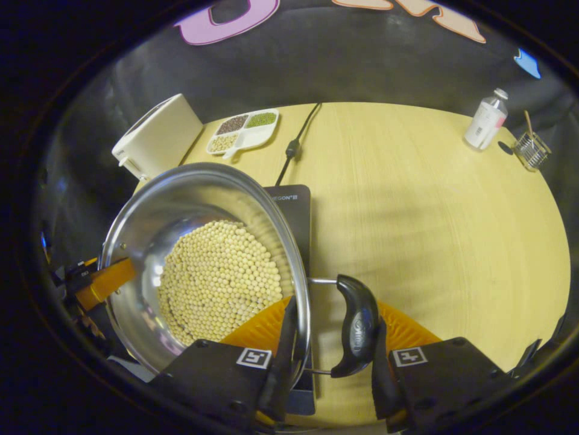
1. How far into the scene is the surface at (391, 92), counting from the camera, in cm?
Looks like 32.9 centimetres.
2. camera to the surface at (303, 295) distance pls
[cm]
10.8 centimetres, roughly.
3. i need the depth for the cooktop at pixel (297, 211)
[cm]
22.2 centimetres, roughly.
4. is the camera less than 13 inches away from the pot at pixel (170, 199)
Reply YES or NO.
YES
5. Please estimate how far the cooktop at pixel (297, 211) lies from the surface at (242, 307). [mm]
~132 millimetres
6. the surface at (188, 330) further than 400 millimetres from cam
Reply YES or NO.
NO
